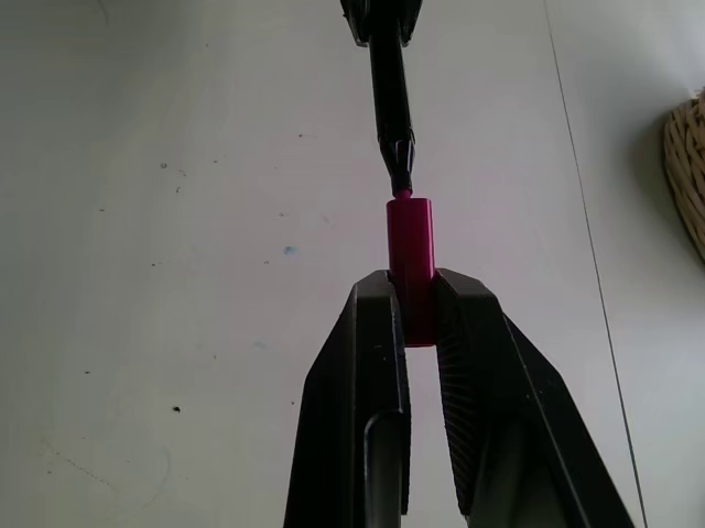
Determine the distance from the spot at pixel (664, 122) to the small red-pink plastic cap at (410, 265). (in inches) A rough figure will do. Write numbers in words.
Seventeen inches.

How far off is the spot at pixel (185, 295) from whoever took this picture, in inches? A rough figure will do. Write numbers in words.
Six inches.

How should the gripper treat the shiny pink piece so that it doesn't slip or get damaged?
Hold it squarely between both jaws with a firm but gentle grip, and move it straight along its length without twisting it sideways.

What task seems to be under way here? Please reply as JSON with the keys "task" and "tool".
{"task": "holding a pink cylindrical piece at the end of a thin black object, perhaps to pull it off or fit it on", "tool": "black two-jaw gripper"}

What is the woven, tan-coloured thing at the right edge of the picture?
Probably a wicker basket

